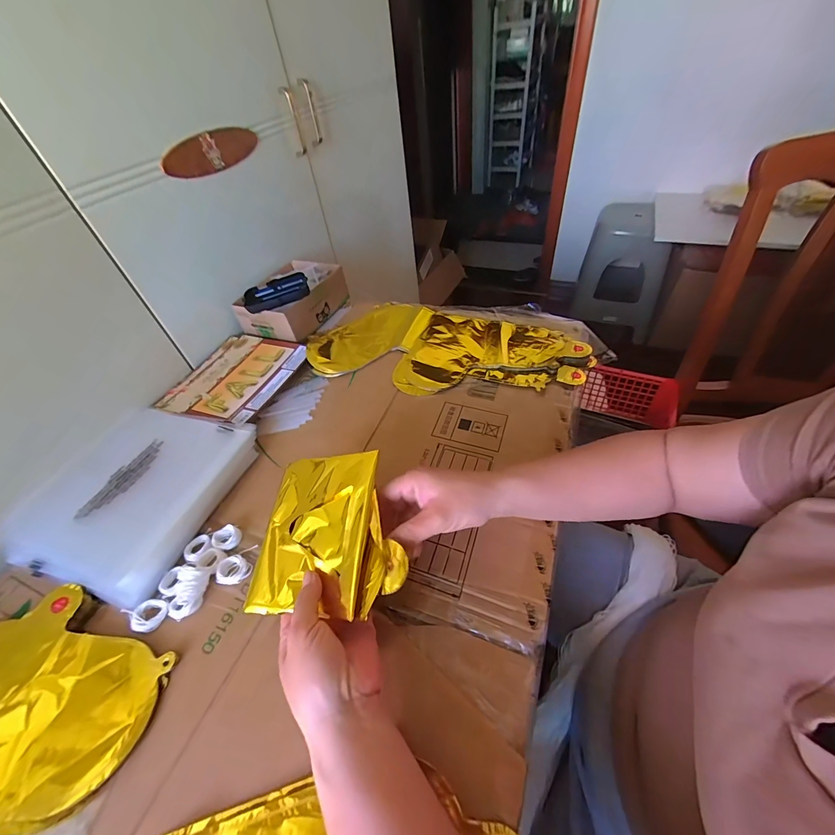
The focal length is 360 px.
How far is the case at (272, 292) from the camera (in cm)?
60.6
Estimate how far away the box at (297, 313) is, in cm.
68.1
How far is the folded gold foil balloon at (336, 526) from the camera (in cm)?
32.8
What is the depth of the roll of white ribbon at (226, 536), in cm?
39.5
